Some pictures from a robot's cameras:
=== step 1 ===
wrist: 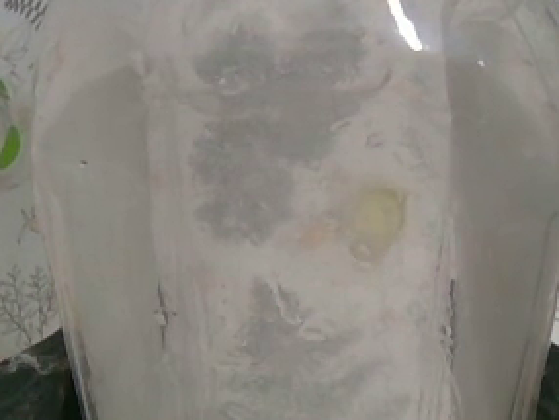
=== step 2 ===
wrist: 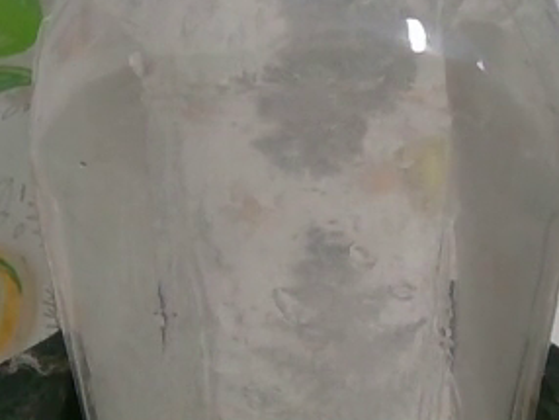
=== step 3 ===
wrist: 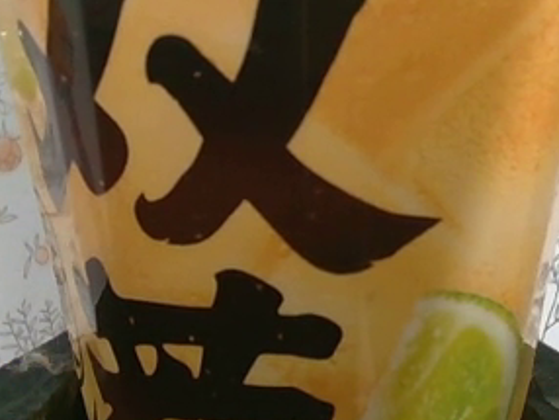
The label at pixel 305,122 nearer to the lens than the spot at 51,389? yes
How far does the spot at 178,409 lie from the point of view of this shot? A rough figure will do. 8 centimeters
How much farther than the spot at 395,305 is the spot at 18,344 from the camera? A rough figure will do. 31 centimeters
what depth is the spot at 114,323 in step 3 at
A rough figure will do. 7 centimeters
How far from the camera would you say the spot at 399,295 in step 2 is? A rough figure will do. 8 centimeters
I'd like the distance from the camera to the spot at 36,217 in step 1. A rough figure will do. 40 centimeters
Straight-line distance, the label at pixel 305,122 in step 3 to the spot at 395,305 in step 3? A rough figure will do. 2 centimeters
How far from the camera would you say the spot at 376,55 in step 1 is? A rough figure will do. 7 centimeters
